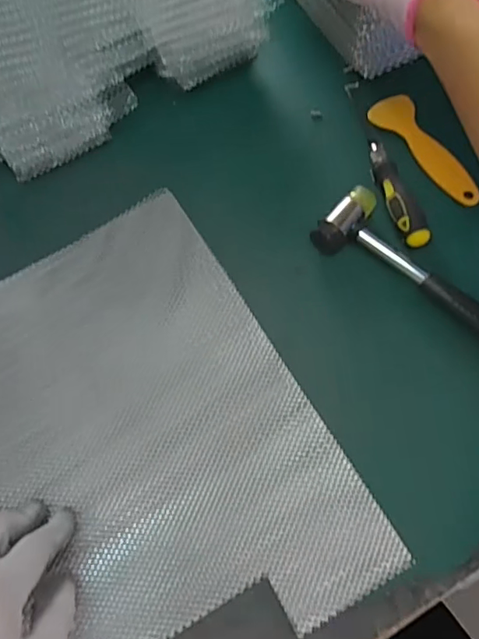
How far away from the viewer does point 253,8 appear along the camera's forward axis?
446 millimetres

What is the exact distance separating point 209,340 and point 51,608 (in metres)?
0.20

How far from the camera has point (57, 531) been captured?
343 millimetres

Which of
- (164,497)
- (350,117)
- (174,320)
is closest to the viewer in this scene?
(164,497)

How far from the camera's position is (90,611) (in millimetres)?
348

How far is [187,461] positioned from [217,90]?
332mm

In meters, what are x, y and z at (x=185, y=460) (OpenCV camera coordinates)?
(-0.038, 0.100, 0.380)

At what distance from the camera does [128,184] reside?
17.84 inches

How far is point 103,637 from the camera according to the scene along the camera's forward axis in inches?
13.53

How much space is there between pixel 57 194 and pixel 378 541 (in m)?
0.37

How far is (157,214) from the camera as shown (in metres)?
0.44

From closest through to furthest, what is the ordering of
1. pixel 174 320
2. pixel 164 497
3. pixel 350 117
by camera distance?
pixel 164 497, pixel 174 320, pixel 350 117

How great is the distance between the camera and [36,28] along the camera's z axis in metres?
0.41

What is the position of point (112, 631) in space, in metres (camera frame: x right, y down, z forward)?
(-0.082, 0.200, 0.345)

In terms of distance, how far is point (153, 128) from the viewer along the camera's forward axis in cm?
46.5

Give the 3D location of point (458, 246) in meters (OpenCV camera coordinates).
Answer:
(0.176, -0.059, 0.430)

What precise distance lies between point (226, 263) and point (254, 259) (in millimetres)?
23

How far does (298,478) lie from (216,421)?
2.73 inches

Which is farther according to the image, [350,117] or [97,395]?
[350,117]

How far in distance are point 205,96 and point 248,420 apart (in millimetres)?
297

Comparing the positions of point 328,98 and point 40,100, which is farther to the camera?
point 328,98

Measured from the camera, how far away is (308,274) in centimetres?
42.3
